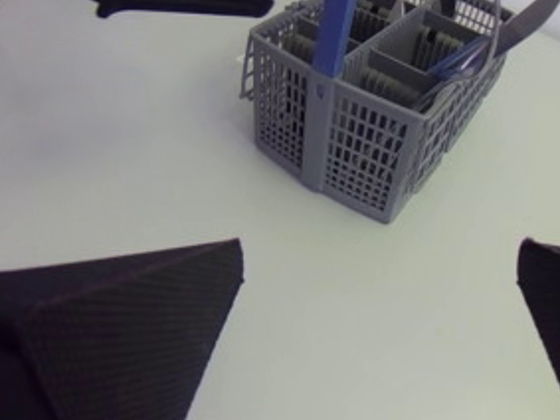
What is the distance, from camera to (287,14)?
33.5 centimetres

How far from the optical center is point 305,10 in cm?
34.3

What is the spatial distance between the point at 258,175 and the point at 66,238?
175 millimetres

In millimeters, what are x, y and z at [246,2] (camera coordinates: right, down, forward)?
(-22, -109, 223)

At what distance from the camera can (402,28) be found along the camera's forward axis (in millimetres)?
343

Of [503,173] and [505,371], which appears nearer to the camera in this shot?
[505,371]

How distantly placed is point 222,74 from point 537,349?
406 millimetres

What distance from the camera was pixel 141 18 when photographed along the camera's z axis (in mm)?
553

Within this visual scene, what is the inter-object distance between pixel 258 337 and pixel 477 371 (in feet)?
0.495

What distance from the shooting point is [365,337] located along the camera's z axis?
29.8 cm

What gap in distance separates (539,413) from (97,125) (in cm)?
45.3

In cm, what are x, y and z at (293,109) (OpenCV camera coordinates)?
(1.0, -7.5, 33.3)

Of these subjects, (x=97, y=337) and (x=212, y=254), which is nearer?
(x=97, y=337)

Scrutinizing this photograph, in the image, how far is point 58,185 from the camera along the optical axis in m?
0.377

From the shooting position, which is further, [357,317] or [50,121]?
[50,121]

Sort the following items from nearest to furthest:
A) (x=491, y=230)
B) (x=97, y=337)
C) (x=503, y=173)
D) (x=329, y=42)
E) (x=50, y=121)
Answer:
(x=97, y=337)
(x=329, y=42)
(x=491, y=230)
(x=503, y=173)
(x=50, y=121)

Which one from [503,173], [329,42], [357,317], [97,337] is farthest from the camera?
[503,173]

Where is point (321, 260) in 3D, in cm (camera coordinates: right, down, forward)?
(3.0, 3.8, 33.6)

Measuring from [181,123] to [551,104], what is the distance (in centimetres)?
42.5

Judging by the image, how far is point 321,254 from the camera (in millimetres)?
340

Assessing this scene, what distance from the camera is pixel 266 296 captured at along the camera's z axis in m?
0.319

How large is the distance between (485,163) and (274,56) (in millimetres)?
232

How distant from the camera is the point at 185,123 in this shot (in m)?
0.426
